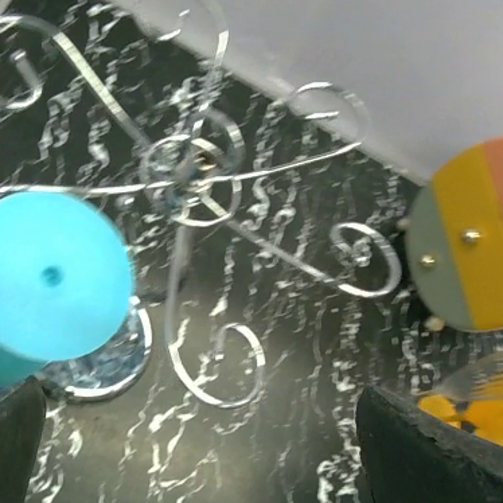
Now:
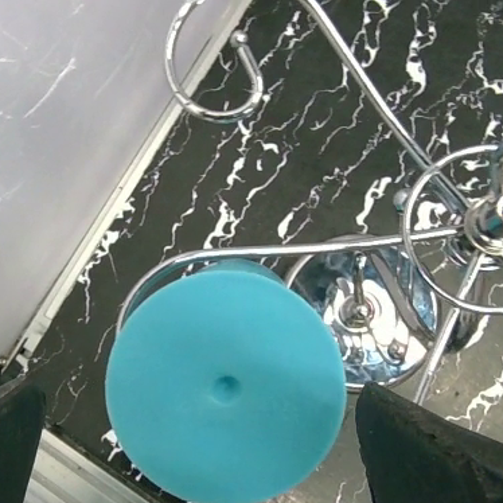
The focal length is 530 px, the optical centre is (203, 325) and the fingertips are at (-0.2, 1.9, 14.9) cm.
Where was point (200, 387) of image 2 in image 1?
[30, 276]
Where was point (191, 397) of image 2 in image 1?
[27, 285]
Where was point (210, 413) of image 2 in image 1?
[43, 295]
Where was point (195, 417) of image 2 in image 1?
[27, 299]
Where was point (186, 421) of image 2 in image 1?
[19, 303]
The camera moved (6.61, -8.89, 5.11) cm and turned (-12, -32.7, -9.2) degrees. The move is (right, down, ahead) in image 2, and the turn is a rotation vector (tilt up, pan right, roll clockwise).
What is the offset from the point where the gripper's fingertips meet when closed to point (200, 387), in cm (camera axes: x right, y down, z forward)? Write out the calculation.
Same point in image 1: (30, 276)
Lens distortion: small
Without the rotation = (30, 276) rotated by (12, 32.7, 9.2) degrees = (361, 156)
Disparity in y = 156 − 387 = -231 px
Pixels from centre = 156 − 325 = -169 px
Depth = (focal length × move down − pixels from centre × move ahead) / disparity = (530 × (-8.89) − (-169) × 5.11) / (-231) = (-4711.7 − (-863.59)) / (-231) = -3848.11 / (-231) = 16.7 cm
Right of the camera = (x − centre x) × depth / focal length = (200 − 203) × 16.7 / 530 = -0.1 cm
Down from the camera = (y − centre y) × depth / focal length = (387 − 325) × 16.7 / 530 = 2.0 cm
From the fingertips = (right, down, depth) − fingertips = (-0.1, 2.0, 16.7) − (-0.2, 1.9, 14.9) = (0.1, 0.1, 1.8) cm
Would the fingertips close on that exact spot? maybe
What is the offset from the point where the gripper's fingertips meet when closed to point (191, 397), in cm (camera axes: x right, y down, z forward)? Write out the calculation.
Same point in image 1: (27, 285)
Lens distortion: small
Without the rotation = (27, 285) rotated by (12, 32.7, 9.2) degrees = (356, 165)
Disparity in y = 165 − 397 = -232 px
Pixels from centre = 165 − 325 = -160 px
Depth = (focal length × move down − pixels from centre × move ahead) / disparity = (530 × (-8.89) − (-160) × 5.11) / (-232) = (-4711.7 − (-817.6)) / (-232) = -3894.1 / (-232) = 16.8 cm
Right of the camera = (x − centre x) × depth / focal length = (191 − 203) × 16.8 / 530 = -0.4 cm
Down from the camera = (y − centre y) × depth / focal length = (397 − 325) × 16.8 / 530 = 2.3 cm
From the fingertips = (right, down, depth) − fingertips = (-0.4, 2.3, 16.8) − (-0.2, 1.9, 14.9) = (-0.2, 0.4, 1.9) cm
Would the fingertips close on that exact spot? maybe
